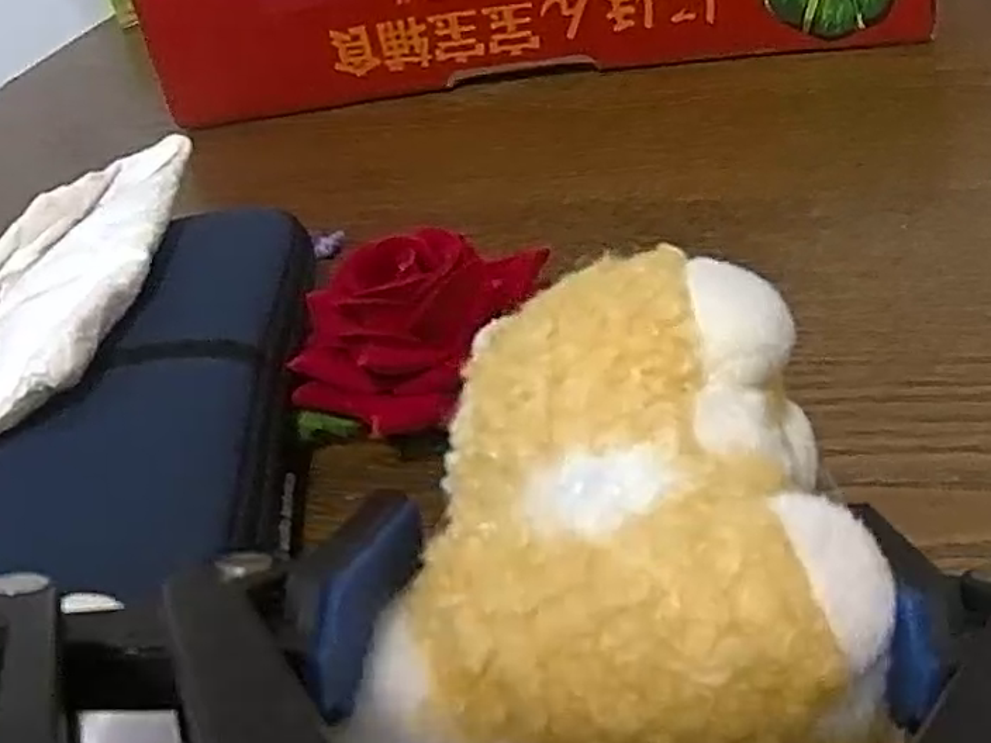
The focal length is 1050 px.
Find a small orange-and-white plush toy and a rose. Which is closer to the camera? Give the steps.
Small orange-and-white plush toy: at (641, 611), depth ≈ 9.5 cm
Rose: at (399, 313), depth ≈ 21.2 cm
Compare the depths: 9.5 < 21.2
Answer: small orange-and-white plush toy
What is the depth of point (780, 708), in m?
0.09
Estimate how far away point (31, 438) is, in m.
0.19
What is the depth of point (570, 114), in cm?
37.3
